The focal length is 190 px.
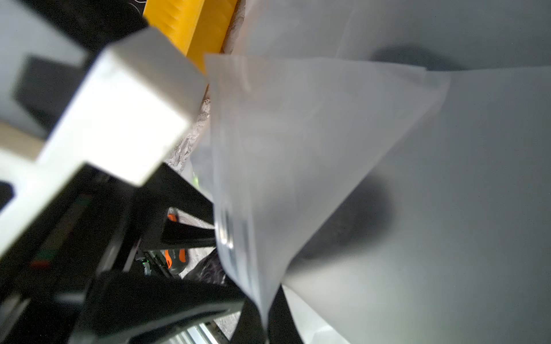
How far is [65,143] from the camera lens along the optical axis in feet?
0.164

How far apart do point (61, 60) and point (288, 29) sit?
0.313 m

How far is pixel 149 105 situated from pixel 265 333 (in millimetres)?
68

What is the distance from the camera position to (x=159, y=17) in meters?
0.464

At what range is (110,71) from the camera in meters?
0.046

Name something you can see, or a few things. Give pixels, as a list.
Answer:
- bag (298, 149)
- eggplant (209, 268)

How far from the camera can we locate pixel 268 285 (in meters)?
0.079

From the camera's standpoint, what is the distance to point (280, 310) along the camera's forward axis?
0.067 m

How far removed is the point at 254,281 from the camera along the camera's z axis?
0.275 feet

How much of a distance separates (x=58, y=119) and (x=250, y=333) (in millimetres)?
78

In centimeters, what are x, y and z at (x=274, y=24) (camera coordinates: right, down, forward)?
(1.2, -21.7, 31.0)

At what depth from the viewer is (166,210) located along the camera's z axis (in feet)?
0.333

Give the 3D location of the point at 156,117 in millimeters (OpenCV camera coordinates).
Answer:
(-28, -12, 49)

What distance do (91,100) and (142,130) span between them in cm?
1.3

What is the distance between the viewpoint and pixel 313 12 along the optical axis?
0.271 metres
